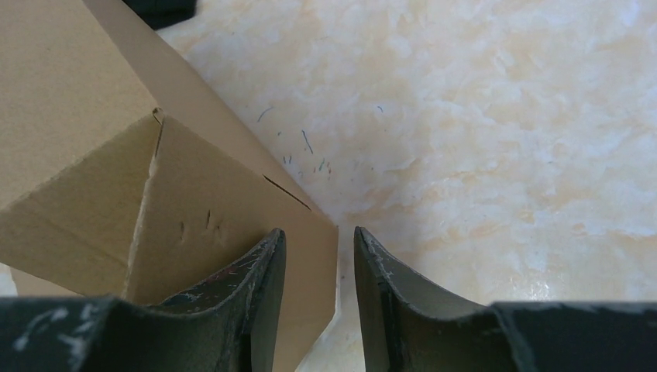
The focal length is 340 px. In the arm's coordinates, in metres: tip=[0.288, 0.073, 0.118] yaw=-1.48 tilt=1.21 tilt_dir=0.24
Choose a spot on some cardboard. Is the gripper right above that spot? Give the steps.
Cardboard: at (146, 189)
Where the gripper would land: (373, 258)
Gap right in the image ≈ -0.029 m
Gap up in the image ≈ 0.005 m
Image right, in the arm's axes = (cos(yaw), sin(yaw)) = (cos(-1.48), sin(-1.48)) = (0.091, -0.996)
Image up, in the arm's axes = (-sin(yaw), cos(yaw)) = (0.996, 0.091)
Move = gap right × image right + gap up × image up = -0.029 × (0.091, -0.996) + 0.005 × (0.996, 0.091) = (0.002, 0.029) m
Target = tip + move = (0.288, 0.073) + (0.002, 0.029) = (0.290, 0.102) m
Length of the move = √(0.002² + 0.029²) = 0.029 m
Lined up (within 0.02 m)? 0.029 ≥ 0.02, so no
